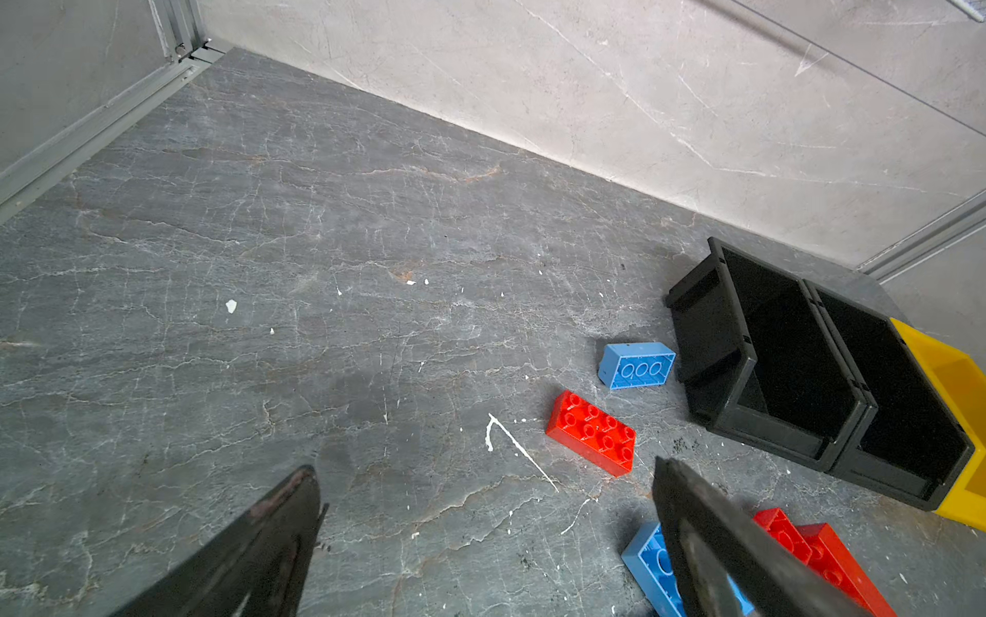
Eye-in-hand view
Input: Which one could be packed into the other's tight-fitting case, the blue lego at (634,365) or the outer black bin at (772,391)?
Options: the outer black bin | the blue lego
Output: the blue lego
Input: Which one would be too big for the other's tight-fitting case, the outer black bin at (772,391) or the blue lego at (634,365)?
Options: the outer black bin | the blue lego
Output: the outer black bin
